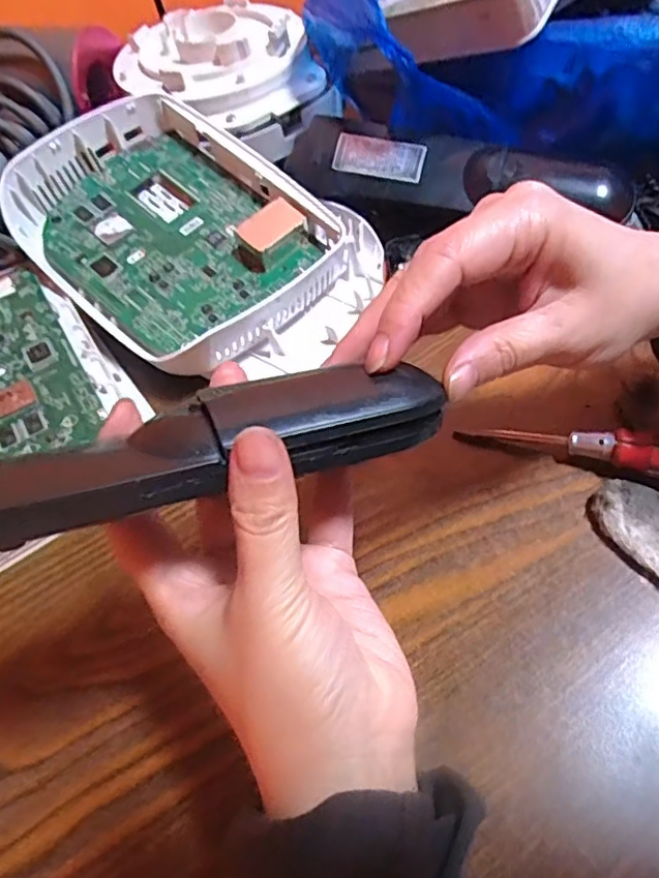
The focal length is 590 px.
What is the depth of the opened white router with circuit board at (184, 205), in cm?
35.3
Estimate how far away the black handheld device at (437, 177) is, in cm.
35.3
